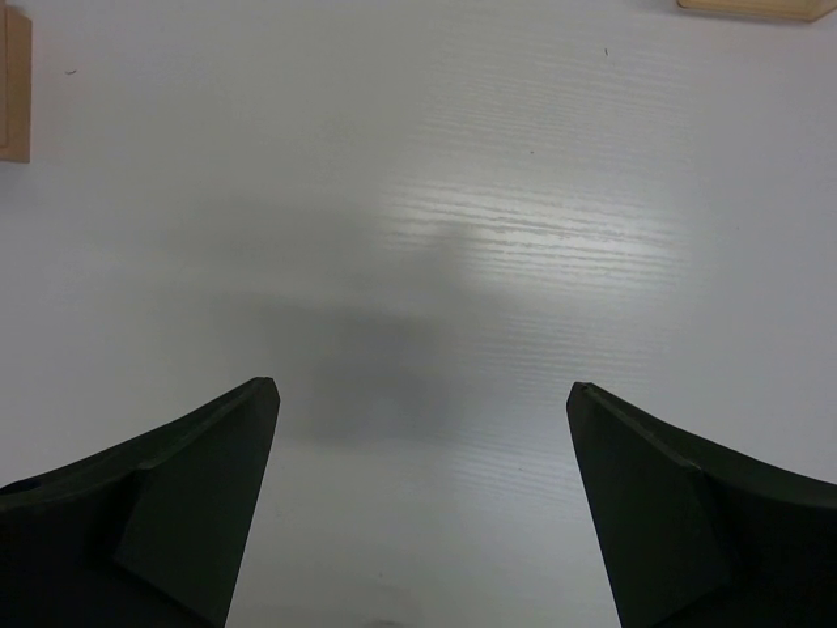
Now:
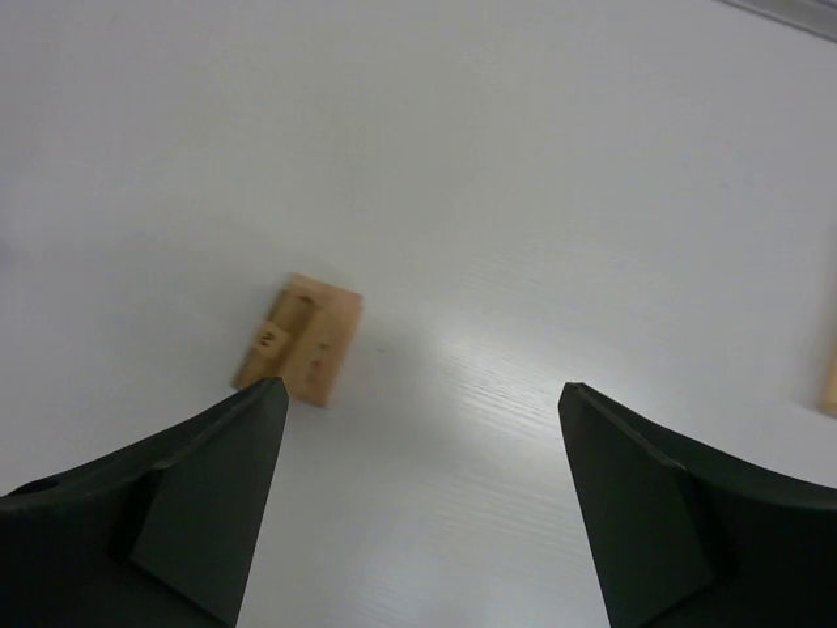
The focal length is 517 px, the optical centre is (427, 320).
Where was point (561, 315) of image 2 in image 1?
out of view
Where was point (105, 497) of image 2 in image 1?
on the gripper
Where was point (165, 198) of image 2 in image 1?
out of view
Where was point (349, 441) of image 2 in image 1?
[66, 196]
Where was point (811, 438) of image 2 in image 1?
[673, 49]
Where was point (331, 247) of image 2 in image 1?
out of view
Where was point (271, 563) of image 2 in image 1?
[26, 358]
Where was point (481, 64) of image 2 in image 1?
out of view
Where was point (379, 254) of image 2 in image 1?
out of view
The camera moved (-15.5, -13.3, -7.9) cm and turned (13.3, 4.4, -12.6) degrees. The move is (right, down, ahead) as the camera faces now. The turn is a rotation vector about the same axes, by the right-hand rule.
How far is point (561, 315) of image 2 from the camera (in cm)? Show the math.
Same point in image 1: out of view, so can't triangulate
Estimated depth ~ 37.3 cm
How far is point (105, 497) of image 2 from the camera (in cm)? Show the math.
Same point in image 1: it moves with the camera, so can't triangulate
Estimated depth ~ 6.8 cm
